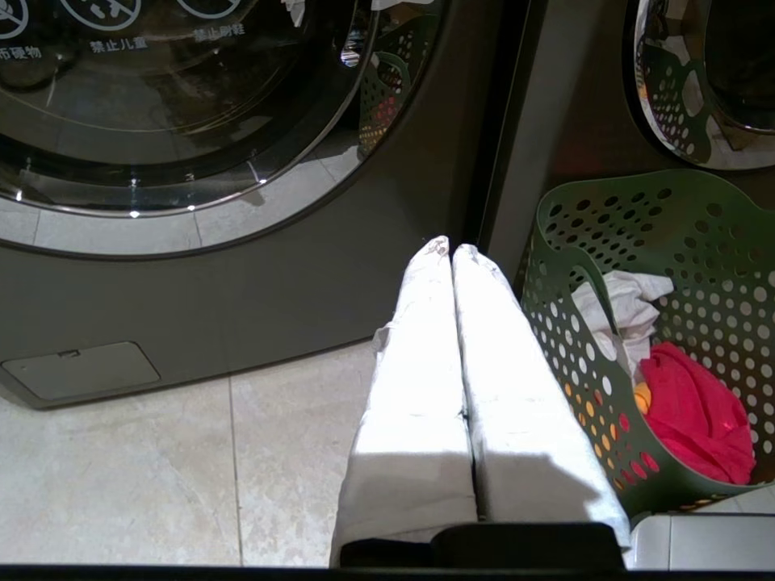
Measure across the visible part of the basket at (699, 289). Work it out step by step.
True size ≈ 39.6 cm
Endpoints: (664, 170), (758, 487)
Apparent size = √((758 - 664)² + (487 - 170)²) = 331 px
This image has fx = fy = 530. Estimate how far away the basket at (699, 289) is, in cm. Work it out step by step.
Distance from the camera = focal length × true size / apparent size = 530 × 39.6 / 331 = 63.4 cm
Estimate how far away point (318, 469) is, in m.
0.721
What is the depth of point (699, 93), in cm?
55.1
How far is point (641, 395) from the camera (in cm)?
66.2
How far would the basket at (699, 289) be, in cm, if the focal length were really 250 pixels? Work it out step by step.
Distance from the camera = focal length × true size / apparent size = 250 × 39.6 / 331 = 29.9 cm
